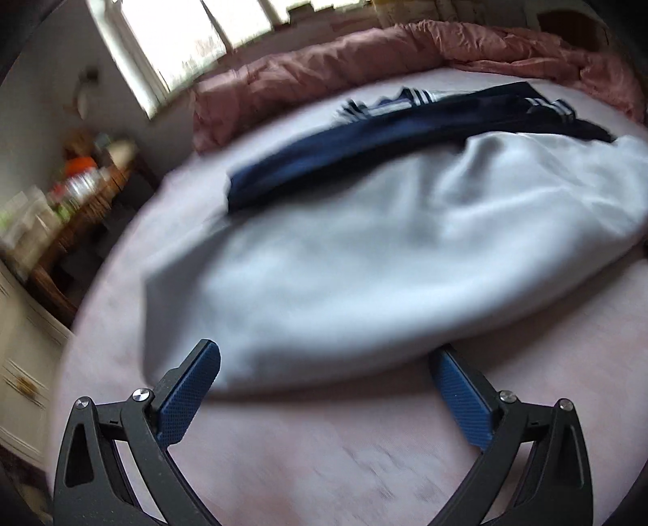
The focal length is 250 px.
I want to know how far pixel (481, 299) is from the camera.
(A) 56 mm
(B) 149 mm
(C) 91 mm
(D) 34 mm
C
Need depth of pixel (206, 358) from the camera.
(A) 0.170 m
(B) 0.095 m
B
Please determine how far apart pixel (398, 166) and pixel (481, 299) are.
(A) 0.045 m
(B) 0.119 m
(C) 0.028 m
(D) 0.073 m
B
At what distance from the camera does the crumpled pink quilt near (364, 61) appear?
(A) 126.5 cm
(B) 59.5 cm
B
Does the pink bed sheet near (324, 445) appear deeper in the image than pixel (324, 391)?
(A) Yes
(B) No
B
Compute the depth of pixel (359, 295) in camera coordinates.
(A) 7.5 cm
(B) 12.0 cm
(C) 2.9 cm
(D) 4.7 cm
B
